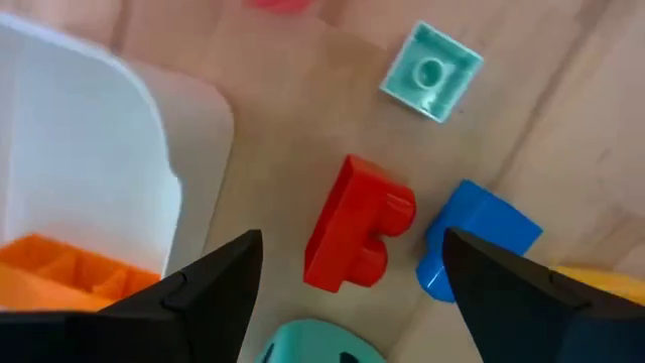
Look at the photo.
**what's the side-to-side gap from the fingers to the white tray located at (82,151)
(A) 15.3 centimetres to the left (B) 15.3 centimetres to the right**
A

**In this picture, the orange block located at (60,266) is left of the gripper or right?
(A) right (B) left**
B

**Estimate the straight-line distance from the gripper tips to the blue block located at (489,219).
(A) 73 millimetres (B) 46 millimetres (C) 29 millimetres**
A

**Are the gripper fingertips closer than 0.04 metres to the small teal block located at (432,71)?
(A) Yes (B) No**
B

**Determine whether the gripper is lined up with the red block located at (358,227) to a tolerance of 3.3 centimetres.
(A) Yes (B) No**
A

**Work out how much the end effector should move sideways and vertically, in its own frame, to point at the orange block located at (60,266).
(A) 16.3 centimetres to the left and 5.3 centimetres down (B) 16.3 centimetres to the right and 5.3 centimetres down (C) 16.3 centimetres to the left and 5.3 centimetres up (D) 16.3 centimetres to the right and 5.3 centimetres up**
A

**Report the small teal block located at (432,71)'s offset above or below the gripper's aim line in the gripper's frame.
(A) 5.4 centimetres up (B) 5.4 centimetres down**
A

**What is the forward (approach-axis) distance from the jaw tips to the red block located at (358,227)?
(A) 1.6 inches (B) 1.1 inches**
A

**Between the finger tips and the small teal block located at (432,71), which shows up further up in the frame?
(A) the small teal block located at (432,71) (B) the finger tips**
A

